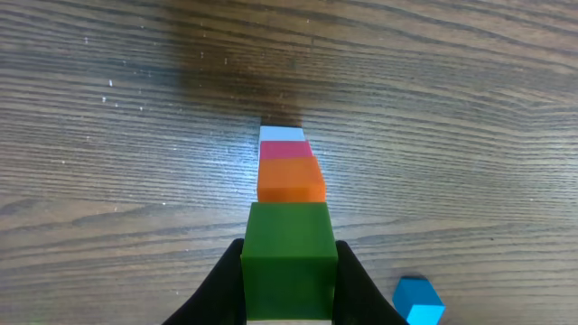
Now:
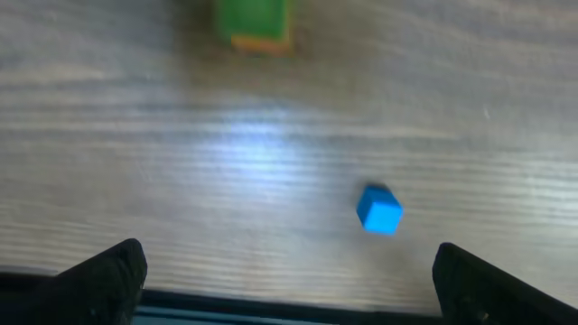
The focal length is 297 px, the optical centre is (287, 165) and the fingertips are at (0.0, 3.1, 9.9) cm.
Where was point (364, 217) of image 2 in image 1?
[405, 316]
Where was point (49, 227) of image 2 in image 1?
out of view
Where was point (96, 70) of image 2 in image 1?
[110, 204]
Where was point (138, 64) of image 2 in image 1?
[153, 194]
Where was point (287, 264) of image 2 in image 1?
out of view
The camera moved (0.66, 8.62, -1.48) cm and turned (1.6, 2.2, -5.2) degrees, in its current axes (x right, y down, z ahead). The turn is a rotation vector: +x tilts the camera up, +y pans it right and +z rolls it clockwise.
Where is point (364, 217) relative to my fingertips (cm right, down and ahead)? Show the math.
In image 1: (405, 316)
Lens distortion: small
Without the rotation = (405, 316) rotated by (-1.6, -2.2, 5.2) degrees = (379, 334)
Shift in y = 334 - 217 = 117 px
Pixels from centre = 334 - 165 = 169 px
Depth = (focal length × move down - pixels from centre × move ahead) / shift = (297 × 8.62 - 169 × (-1.48)) / 117 = (2560.14 - (-250.12)) / 117 = 2810.26 / 117 = 24.0 cm
Right of the camera = (x - centre x) × depth / focal length = (364 - 287) × 24.0 / 297 = 6.2 cm
Down from the camera = (y - centre y) × depth / focal length = (217 - 165) × 24.0 / 297 = 4.2 cm
Offset = (right, down, depth) - fingertips = (6.2, 4.2, 24.0) - (0.0, 3.1, 9.9) = (6.2, 1.1, 14.1) cm
Between the fingers? no
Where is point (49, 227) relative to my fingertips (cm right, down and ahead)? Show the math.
In image 1: out of view, so can't triangulate
Depth ≈ 25.0 cm
Right of the camera ≈ -20.3 cm
Down from the camera ≈ 5.2 cm
Offset = (right, down, depth) - fingertips = (-20.3, 5.2, 25.0) - (0.0, 3.1, 9.9) = (-20.3, 2.1, 15.1) cm
Between the fingers? no
